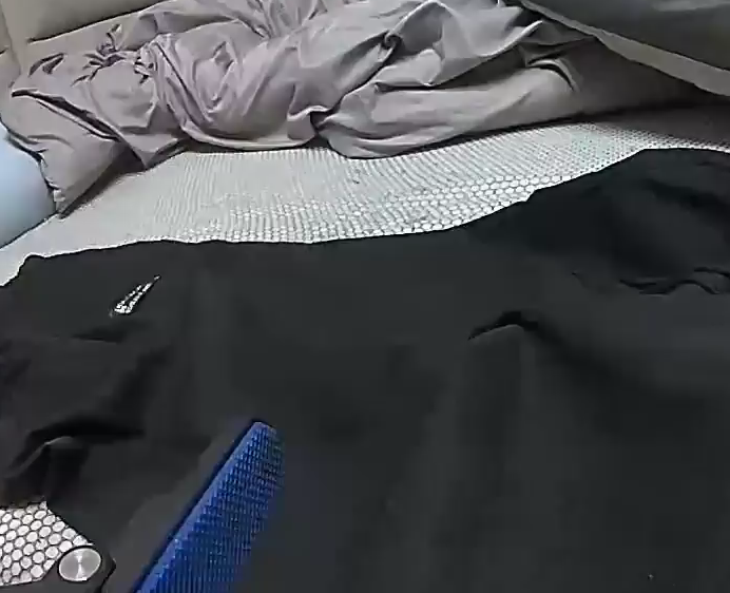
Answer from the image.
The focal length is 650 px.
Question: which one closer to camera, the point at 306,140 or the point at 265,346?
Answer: point at 265,346

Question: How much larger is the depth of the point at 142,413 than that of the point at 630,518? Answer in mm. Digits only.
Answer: 182

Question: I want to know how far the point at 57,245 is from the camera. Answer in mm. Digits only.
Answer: 804

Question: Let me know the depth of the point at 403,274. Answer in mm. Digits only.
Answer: 495

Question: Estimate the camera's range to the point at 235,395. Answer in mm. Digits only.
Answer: 389

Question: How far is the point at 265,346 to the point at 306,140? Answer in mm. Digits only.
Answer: 536

